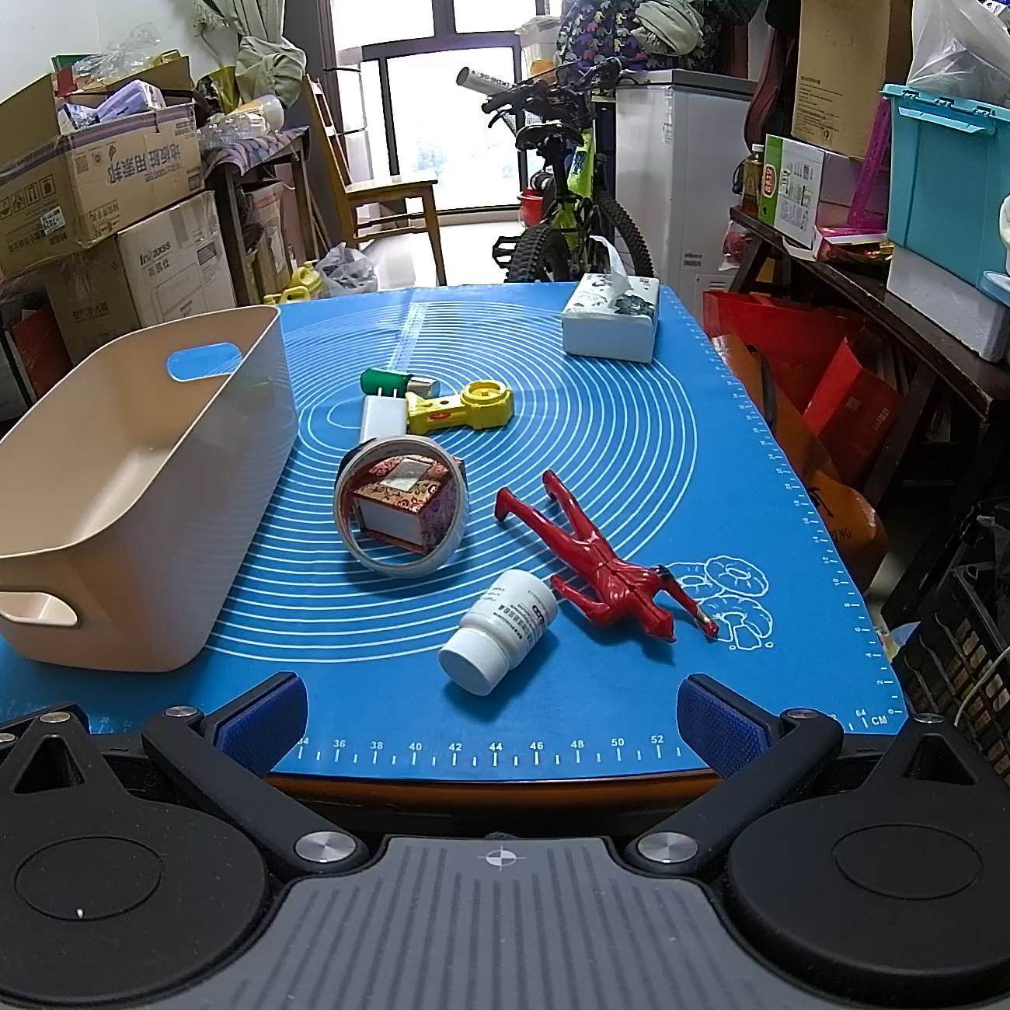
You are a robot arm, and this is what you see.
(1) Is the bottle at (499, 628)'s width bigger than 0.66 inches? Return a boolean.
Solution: true
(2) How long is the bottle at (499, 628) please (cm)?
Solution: 6.8 centimeters
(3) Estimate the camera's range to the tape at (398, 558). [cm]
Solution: 36.9 centimeters
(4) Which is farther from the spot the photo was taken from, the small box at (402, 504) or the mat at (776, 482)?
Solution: the mat
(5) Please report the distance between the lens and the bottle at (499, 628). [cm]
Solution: 28.1 centimeters
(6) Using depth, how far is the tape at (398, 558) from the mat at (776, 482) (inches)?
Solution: 11.2 inches
